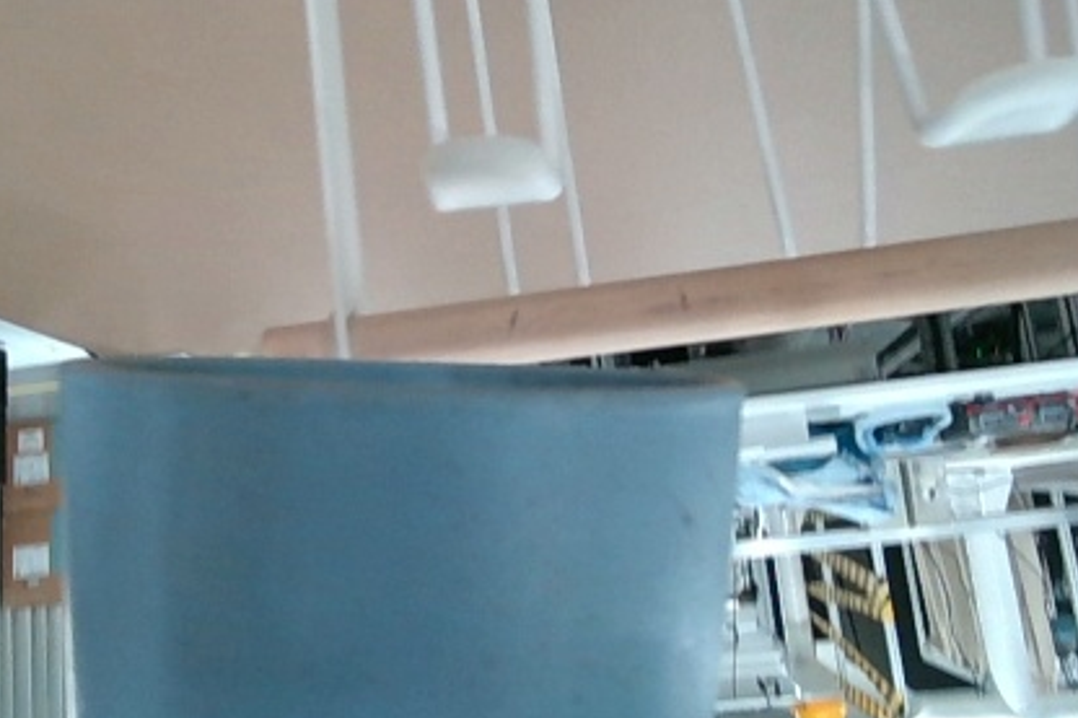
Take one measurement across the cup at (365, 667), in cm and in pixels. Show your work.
True span ≈ 6.4 cm
Opposite edges: (76, 667), (716, 667)
Span in the image = 716 - 76 = 640 px
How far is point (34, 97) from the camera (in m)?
0.434
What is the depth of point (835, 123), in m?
0.543
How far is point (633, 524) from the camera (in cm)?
9.0
